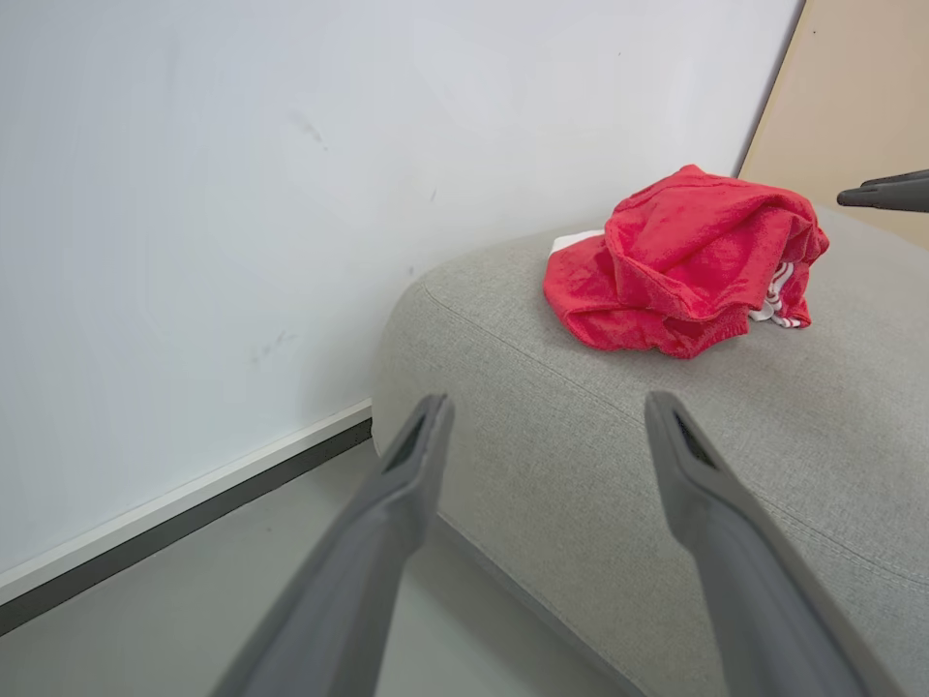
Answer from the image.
Operator: How long is the garment at pixel <710, 245> please?
a. 386 millimeters
b. 217 millimeters
Robot: b.
